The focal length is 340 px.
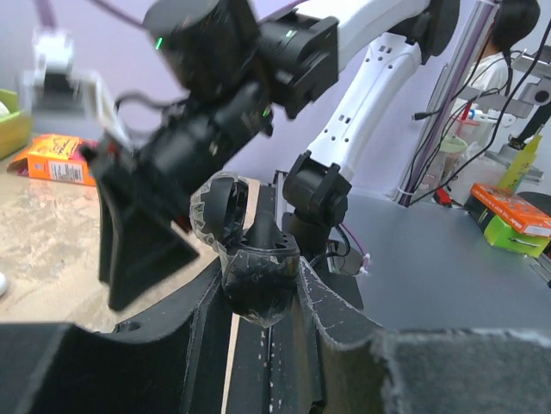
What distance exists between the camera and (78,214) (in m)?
0.494

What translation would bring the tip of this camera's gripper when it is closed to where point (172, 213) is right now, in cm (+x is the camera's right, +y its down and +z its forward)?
(-7.3, -2.2, 10.4)

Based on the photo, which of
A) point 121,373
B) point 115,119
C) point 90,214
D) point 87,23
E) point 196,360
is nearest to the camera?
point 121,373

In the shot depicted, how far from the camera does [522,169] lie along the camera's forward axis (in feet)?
2.638

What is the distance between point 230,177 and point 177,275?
14.18 inches

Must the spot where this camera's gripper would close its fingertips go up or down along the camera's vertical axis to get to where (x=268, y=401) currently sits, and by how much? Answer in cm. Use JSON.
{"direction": "down", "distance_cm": 15.8}

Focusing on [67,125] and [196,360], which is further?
[67,125]

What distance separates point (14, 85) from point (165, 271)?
2.270 ft

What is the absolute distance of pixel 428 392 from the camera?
0.030m

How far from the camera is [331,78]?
0.300 metres

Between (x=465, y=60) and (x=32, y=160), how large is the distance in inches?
30.88

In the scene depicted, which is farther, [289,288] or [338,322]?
[289,288]

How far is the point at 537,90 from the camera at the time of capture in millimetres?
669

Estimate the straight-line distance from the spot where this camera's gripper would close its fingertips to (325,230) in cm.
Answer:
35.1

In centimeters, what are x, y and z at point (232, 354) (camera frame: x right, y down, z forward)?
(-5.1, 15.4, 35.5)

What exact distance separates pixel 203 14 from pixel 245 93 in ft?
0.232

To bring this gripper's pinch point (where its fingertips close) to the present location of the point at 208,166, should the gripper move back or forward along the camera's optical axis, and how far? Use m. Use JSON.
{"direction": "forward", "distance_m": 0.116}

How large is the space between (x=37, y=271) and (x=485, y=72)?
858 mm

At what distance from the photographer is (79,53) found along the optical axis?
0.653 metres

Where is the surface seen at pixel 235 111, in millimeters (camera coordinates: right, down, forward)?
(-36, -77, 263)

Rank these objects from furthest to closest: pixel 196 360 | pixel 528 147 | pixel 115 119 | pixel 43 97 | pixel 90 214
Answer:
1. pixel 528 147
2. pixel 90 214
3. pixel 115 119
4. pixel 43 97
5. pixel 196 360

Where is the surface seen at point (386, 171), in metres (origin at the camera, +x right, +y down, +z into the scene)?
(0.244, -0.088, 0.771)

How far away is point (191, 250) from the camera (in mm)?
264

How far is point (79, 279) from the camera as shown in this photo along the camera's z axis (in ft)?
1.283

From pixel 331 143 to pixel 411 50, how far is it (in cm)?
15.4

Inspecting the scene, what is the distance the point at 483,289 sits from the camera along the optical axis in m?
0.551
